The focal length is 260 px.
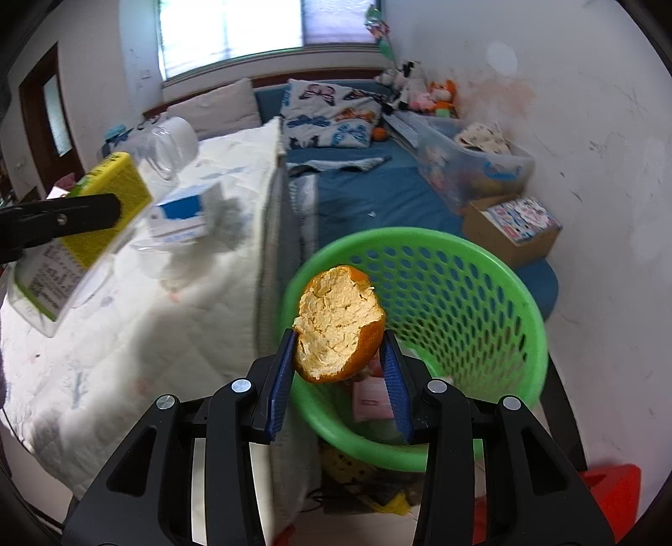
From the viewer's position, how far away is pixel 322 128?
1277 millimetres

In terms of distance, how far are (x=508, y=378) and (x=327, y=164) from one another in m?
1.081

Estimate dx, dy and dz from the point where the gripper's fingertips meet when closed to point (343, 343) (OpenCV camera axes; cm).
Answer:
(0.1, -0.5, -2.0)

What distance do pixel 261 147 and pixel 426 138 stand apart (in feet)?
2.216

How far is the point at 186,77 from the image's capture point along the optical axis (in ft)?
5.023

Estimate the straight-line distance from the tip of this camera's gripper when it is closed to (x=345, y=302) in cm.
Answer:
2.1

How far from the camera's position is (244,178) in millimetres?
364

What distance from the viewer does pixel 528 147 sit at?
24.83 inches

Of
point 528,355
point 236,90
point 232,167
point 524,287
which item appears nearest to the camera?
point 528,355

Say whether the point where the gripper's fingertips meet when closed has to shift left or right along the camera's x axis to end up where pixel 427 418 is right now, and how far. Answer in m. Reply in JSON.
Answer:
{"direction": "right", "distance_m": 0.025}

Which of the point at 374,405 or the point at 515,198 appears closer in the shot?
the point at 374,405

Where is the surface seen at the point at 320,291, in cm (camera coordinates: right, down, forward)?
(-0.9, 1.1, 13.3)

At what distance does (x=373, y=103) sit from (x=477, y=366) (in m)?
1.493

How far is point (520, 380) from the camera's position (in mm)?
186

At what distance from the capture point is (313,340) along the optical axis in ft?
0.371

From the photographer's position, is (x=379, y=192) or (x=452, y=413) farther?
(x=379, y=192)

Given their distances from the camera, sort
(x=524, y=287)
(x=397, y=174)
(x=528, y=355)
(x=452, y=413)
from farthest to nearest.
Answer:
(x=397, y=174) > (x=524, y=287) > (x=528, y=355) > (x=452, y=413)

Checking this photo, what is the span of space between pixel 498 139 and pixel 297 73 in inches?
59.48

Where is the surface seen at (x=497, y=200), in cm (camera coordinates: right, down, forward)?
(51.1, -22.4, 69.8)

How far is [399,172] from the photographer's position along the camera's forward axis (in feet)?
3.325

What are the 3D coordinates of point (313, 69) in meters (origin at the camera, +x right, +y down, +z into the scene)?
(-0.194, -1.538, 1.541)

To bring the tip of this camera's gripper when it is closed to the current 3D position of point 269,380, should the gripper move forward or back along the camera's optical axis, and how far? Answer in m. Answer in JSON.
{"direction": "back", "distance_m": 0.049}

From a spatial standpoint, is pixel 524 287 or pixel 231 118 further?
pixel 231 118

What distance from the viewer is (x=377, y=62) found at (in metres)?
1.674

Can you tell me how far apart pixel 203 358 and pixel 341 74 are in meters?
1.990

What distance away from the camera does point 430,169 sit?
2.884 feet

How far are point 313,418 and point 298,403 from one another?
17 millimetres
